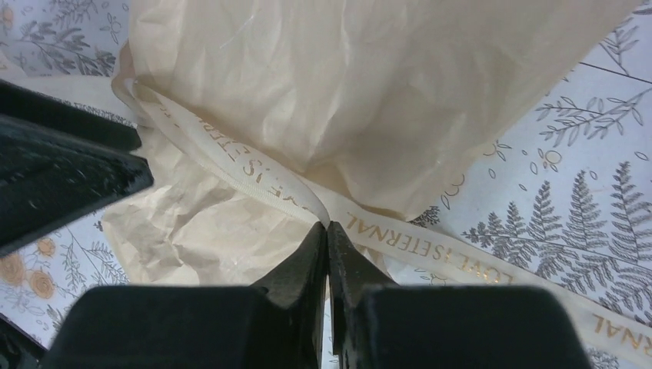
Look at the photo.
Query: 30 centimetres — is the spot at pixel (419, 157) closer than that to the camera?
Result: Yes.
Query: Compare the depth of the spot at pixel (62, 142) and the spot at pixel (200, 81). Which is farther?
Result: spot at pixel (200, 81)
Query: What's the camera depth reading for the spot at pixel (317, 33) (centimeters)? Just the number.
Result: 15.1
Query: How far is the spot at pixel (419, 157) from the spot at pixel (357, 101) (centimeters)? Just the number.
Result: 4.3
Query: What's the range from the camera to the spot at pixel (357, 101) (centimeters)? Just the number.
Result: 15.4
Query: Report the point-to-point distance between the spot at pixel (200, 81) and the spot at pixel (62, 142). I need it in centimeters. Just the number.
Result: 7.5
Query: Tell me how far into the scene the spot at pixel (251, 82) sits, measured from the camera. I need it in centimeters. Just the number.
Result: 16.7
